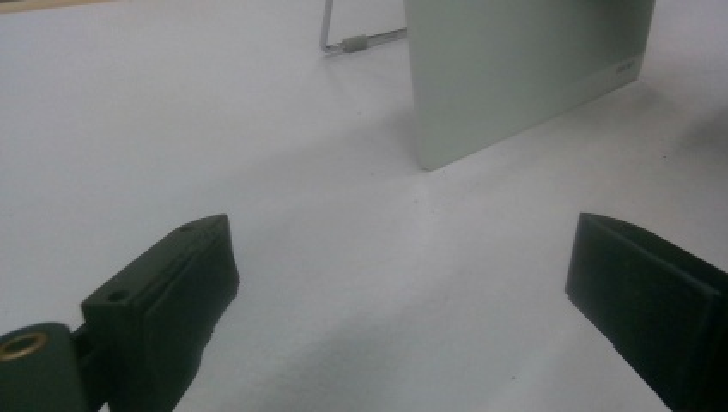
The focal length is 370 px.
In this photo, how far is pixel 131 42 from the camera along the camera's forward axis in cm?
28.8

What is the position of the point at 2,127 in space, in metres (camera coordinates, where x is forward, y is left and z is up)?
(0.211, 0.206, 0.045)

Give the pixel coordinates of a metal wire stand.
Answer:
(352, 42)

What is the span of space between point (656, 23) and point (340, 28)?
1.019 ft

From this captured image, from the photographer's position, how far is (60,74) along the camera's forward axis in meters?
0.252

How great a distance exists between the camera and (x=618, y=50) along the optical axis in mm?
258

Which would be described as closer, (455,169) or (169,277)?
(169,277)

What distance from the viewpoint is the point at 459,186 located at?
19.9 cm

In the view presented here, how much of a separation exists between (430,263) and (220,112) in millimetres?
160

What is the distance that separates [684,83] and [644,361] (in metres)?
0.316

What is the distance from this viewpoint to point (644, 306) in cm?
7.0

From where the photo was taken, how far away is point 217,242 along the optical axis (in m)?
0.082

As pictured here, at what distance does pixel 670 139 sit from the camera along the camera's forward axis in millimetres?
237

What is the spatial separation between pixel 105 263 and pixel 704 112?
0.375 metres

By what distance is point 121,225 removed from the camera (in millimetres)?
170

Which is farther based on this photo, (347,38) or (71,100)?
(347,38)

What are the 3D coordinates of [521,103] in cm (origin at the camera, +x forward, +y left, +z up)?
(22.4, -9.4, 6.2)

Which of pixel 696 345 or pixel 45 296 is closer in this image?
pixel 696 345
